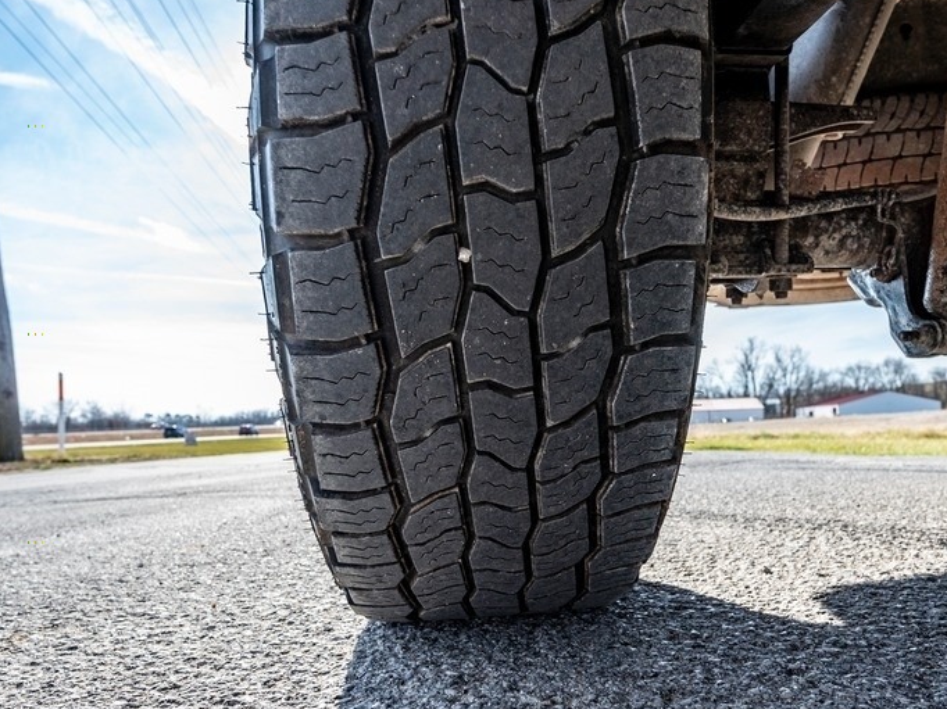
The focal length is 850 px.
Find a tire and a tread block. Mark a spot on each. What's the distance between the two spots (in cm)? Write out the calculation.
Tire: at (485, 276), depth ≈ 49.3 cm
Tread block: at (414, 196), depth ≈ 47.5 cm
Offset in the image plane ≈ 5.9 cm
Depth offset = 49.3 - 47.5 = 1.8 cm
Distance = √(offset in the image plane² + depth offset²) = √(5.9² + 1.8²) = 6.2 cm
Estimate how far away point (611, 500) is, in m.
0.592
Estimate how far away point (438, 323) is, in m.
0.502
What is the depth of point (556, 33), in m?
0.462
